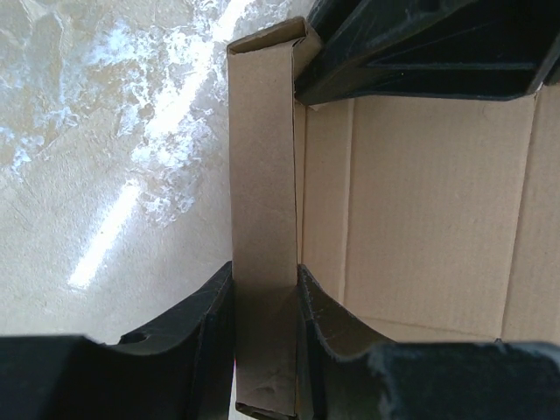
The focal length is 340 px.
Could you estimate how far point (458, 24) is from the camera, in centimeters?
9.1 cm
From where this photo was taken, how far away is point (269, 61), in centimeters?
10.2 cm
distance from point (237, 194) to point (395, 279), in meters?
0.125 m
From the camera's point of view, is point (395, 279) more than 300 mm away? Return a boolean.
false
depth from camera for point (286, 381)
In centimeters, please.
12.4 cm
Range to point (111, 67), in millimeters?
160 mm
